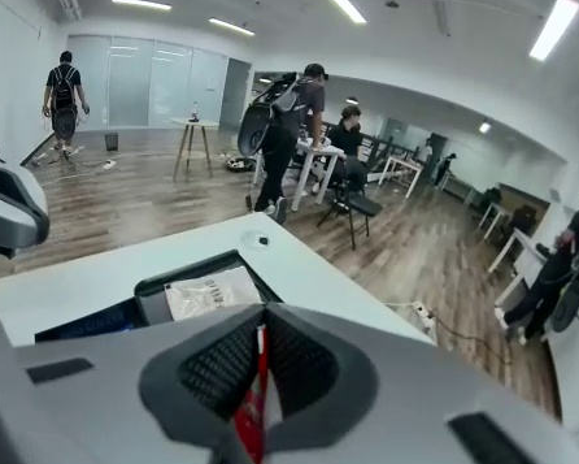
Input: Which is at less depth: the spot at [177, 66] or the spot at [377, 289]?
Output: The nearer one is the spot at [377, 289].
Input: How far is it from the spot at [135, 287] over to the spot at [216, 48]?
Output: That's roughly 6.23 m.
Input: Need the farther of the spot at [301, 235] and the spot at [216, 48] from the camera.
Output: The spot at [216, 48] is deeper.
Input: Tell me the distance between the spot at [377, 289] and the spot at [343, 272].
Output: Approximately 0.30 m.
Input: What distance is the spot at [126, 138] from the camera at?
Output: Looks like 2.90 m.
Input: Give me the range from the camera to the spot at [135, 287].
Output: Roughly 0.17 m from the viewpoint.
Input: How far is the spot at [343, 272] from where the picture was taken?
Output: Estimated at 1.58 m.
